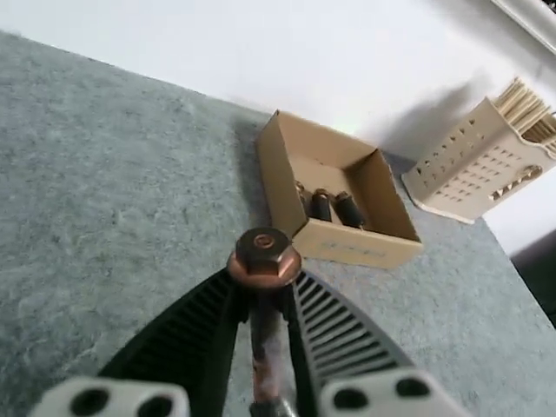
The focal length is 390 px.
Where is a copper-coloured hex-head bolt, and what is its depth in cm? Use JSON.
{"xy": [265, 262], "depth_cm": 11.2}
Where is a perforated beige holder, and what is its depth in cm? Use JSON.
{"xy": [483, 162], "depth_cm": 50.3}
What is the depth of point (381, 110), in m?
0.543
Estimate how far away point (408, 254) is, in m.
0.411
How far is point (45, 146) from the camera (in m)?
0.301
